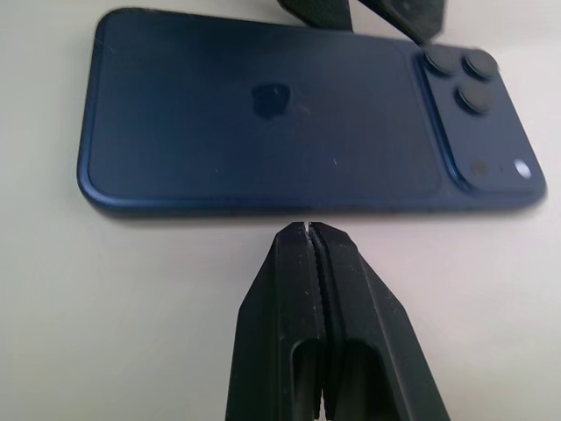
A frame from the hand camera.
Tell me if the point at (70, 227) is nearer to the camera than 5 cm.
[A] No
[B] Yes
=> A
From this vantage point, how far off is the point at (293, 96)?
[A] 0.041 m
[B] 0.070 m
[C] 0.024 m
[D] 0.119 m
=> D
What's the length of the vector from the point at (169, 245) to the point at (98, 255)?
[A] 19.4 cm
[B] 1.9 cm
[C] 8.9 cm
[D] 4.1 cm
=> B
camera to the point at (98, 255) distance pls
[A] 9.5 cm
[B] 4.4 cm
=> A
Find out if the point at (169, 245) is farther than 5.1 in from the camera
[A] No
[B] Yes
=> A
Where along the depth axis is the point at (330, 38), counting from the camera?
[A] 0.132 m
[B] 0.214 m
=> A
